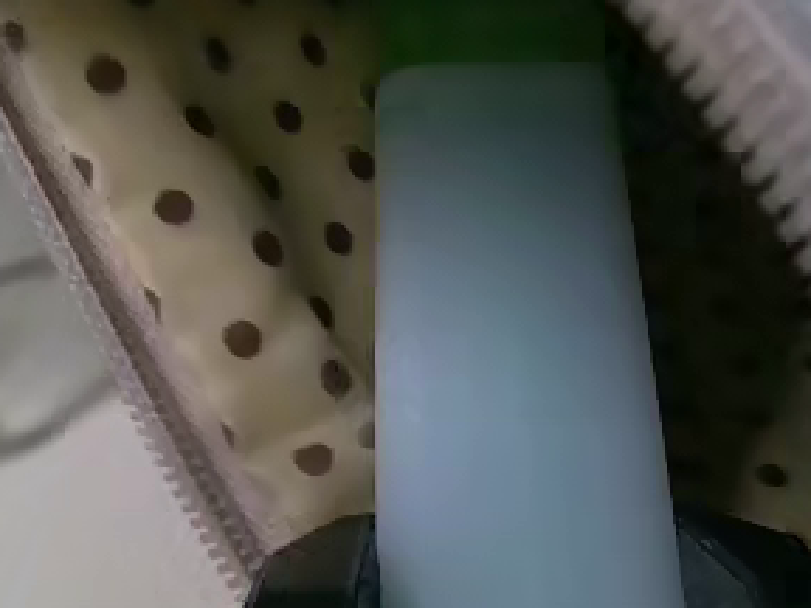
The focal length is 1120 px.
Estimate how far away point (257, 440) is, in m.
0.098
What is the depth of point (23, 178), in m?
0.096
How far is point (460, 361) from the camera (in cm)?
8.8
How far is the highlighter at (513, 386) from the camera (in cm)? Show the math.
Actual size ≈ 2.2 cm
Endpoints: (374, 392), (653, 381)
Apparent size = √((653 − 374)² + (392 − 381)²) = 279 px
Depth = focal length × actual size / apparent size = 1120 × 2.2 / 279 = 8.8 cm
